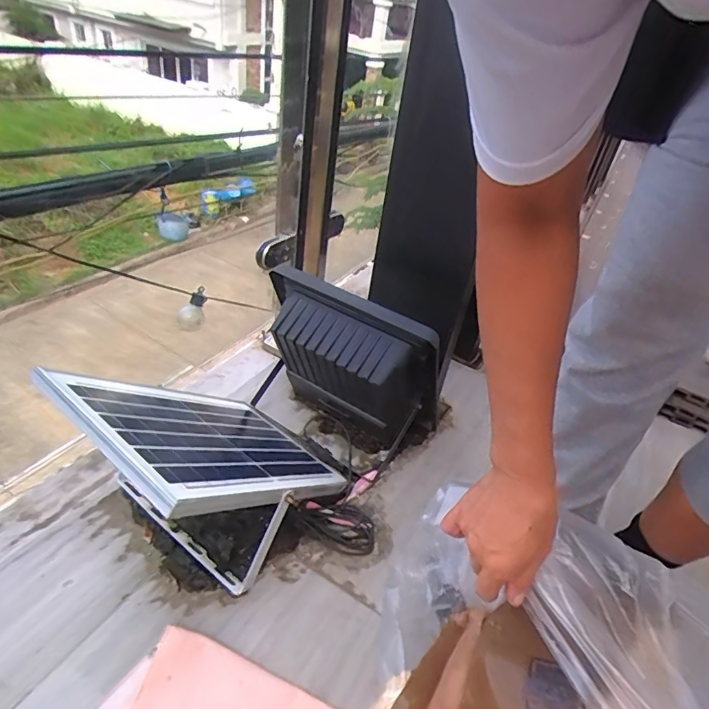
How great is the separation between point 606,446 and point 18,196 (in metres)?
0.944

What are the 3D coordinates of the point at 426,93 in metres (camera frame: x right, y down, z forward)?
(0.086, -0.311, 0.591)

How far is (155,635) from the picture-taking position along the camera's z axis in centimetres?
53.1

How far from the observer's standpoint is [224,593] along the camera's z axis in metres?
0.571

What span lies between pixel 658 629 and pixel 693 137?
37.6 cm

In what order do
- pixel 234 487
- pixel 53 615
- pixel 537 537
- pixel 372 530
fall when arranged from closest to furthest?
1. pixel 537 537
2. pixel 234 487
3. pixel 53 615
4. pixel 372 530

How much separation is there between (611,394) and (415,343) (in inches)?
9.81

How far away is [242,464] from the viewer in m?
0.556

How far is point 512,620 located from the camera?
0.442m

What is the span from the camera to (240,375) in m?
0.869

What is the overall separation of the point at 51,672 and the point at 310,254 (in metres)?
0.630

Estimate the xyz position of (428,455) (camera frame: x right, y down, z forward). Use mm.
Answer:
(117, 160, 786)

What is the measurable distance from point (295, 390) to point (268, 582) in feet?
1.049

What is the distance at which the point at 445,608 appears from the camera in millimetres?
495

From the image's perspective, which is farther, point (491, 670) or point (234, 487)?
point (234, 487)

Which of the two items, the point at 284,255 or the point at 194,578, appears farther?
the point at 284,255

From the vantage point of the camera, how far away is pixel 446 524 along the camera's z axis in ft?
1.424

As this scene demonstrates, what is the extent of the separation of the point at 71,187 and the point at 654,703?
3.441 ft

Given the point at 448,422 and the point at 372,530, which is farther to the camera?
the point at 448,422

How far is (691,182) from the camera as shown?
1.233 ft

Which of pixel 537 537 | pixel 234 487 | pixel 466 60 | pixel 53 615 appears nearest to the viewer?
pixel 466 60

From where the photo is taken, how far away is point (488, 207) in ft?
1.132

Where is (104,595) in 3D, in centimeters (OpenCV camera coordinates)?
(-28.2, 27.1, 55.8)
